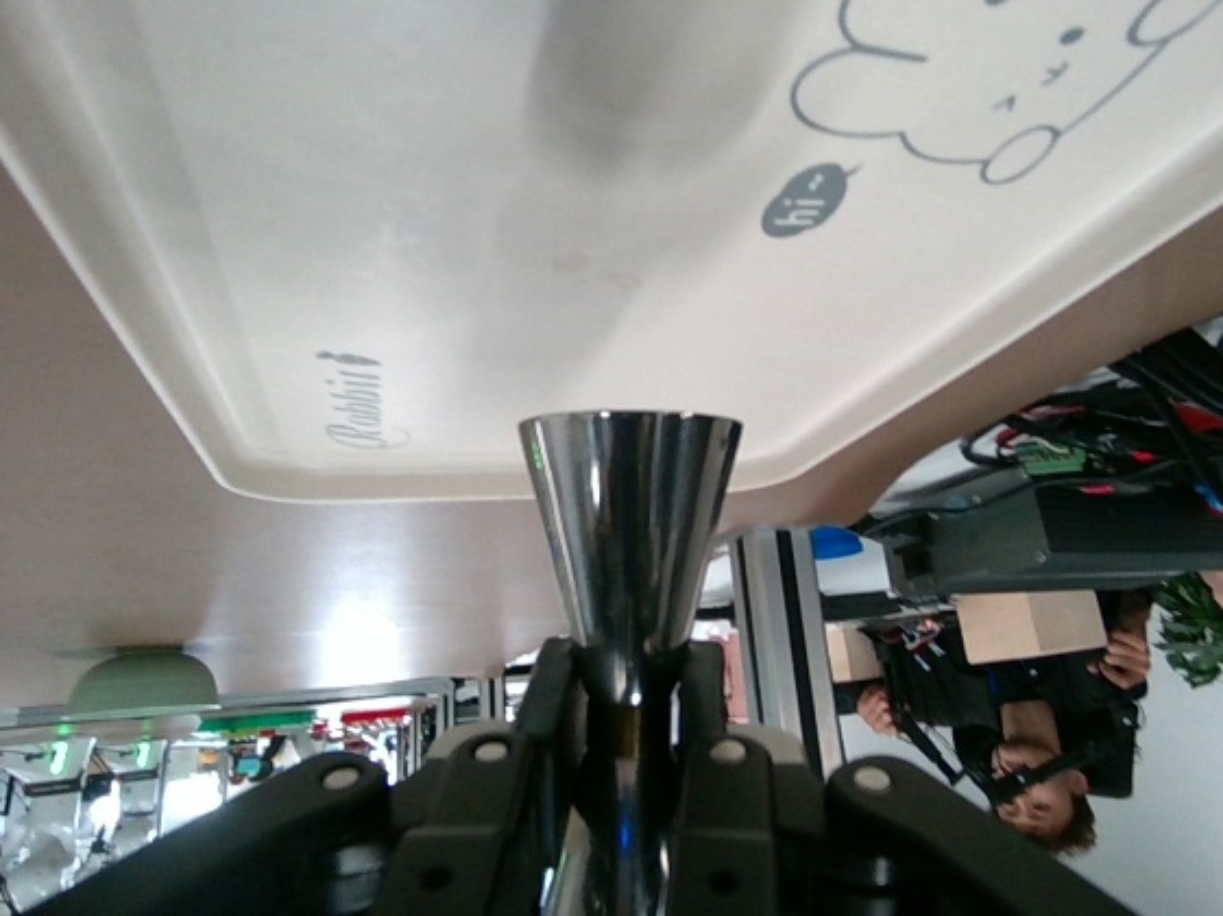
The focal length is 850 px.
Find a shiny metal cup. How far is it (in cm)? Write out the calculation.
Pixel: (628, 480)
Edge pixels: (631, 413), (631, 705)
Size in pixels = 705 - 413 = 292 px
Actual size: about 5.0 cm
Distance = focal length * actual size / size in pixels = 850 * 5.0 / 292 = 14.6 cm
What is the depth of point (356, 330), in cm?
21.6
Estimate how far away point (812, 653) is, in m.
0.483
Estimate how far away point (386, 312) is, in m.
0.209
